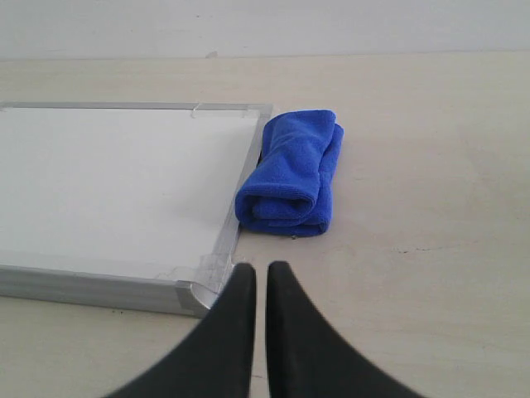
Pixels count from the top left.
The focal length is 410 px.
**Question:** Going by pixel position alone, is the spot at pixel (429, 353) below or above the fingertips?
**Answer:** The spot at pixel (429, 353) appears below the fingertips in the image.

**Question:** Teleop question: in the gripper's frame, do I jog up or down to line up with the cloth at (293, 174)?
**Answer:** It's down.

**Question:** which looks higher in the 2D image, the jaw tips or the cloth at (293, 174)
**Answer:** The cloth at (293, 174) is higher in the 2D image.

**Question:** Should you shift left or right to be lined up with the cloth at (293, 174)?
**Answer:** The answer is right.

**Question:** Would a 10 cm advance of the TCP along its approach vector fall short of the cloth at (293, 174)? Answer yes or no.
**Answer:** Yes

